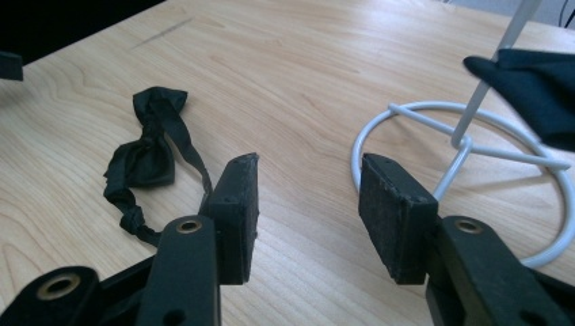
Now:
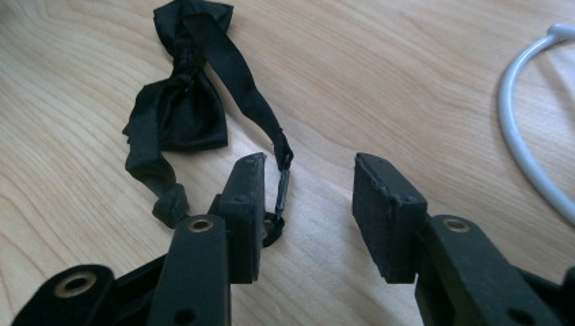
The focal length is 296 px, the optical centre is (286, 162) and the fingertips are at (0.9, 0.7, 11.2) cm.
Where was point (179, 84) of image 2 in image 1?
[142, 144]
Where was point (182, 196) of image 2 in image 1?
[139, 213]
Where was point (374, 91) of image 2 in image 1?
[276, 146]
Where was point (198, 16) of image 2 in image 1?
[159, 101]
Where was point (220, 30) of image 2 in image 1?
[173, 109]
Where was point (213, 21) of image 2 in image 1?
[169, 103]
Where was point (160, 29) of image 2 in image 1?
[136, 107]
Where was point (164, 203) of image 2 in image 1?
[127, 217]
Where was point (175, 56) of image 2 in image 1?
[144, 125]
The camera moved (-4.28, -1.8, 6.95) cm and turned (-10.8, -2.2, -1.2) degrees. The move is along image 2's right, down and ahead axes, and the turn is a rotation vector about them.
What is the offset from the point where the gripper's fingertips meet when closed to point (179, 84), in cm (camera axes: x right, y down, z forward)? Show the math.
Match in image 1: (142, 144)
Lens distortion: small
Corrected for the turn = (142, 144) rotated by (10.8, 2.2, 1.2) degrees = (153, 85)
Parallax in x = 153 - 179 = -26 px
Pixels from centre = 153 - 286 = -133 px
Depth = (focal length * move right - pixels from centre * move ahead) / parallax = (296 * (-4.28) - (-133) * 6.95) / (-26) = (-1266.88 - (-924.35)) / (-26) = -342.53 / (-26) = 13.2 cm
Right of the camera = (x - centre x) * depth / focal length = (179 - 286) * 13.2 / 296 = -4.8 cm
Down from the camera = (y - centre y) * depth / focal length = (84 - 162) * 13.2 / 296 = -3.5 cm
Offset = (right, down, depth) - fingertips = (-4.8, -3.5, 13.2) - (0.9, 0.7, 11.2) = (-5.7, -4.2, 2.0) cm
Between the fingers? no
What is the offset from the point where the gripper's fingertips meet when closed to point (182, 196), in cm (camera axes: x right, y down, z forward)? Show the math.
Match in image 1: (139, 213)
Lens distortion: small
Corrected for the turn = (139, 213) rotated by (10.8, 2.2, 1.2) degrees = (154, 153)
Parallax in y = 153 - 196 = -43 px
Pixels from centre = 153 - 162 = -9 px
Depth = (focal length * move down - pixels from centre * move ahead) / parallax = (296 * (-1.8) - (-9) * 6.95) / (-43) = (-532.8 - (-62.55)) / (-43) = -470.25 / (-43) = 10.9 cm
Right of the camera = (x - centre x) * depth / focal length = (182 - 286) * 10.9 / 296 = -3.8 cm
Down from the camera = (y - centre y) * depth / focal length = (196 - 162) * 10.9 / 296 = 1.3 cm
Offset = (right, down, depth) - fingertips = (-3.8, 1.3, 10.9) - (0.9, 0.7, 11.2) = (-4.7, 0.6, -0.3) cm
Between the fingers? maybe
